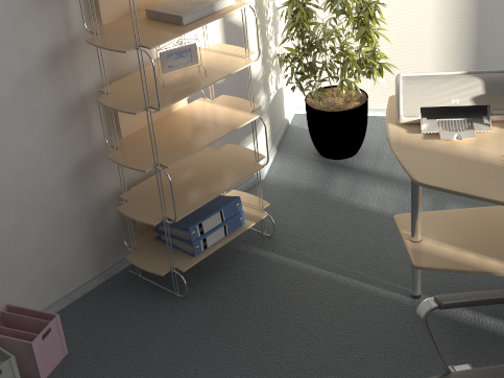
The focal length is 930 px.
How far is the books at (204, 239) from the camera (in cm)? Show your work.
Opposite edges: (173, 246), (245, 220)
Real span ~ 33.9 cm
Span in pixels = sqrt((245 - 173)**2 + (246 - 220)**2) = 77 px
Depth = focal length * real span / span in pixels = 930 * 33.9 / 77 = 409.4 cm
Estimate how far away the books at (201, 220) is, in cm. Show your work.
Opposite edges: (173, 236), (240, 197)
Real span ~ 34.2 cm
Span in pixels = sqrt((240 - 173)**2 + (236 - 197)**2) = 78 px
Depth = focal length * real span / span in pixels = 930 * 34.2 / 78 = 407.8 cm
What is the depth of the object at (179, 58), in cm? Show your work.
Opposite edges: (158, 58), (201, 58)
Real span ~ 17.2 cm
Span in pixels = 201 - 158 = 43 px
Depth = focal length * real span / span in pixels = 930 * 17.2 / 43 = 372.0 cm
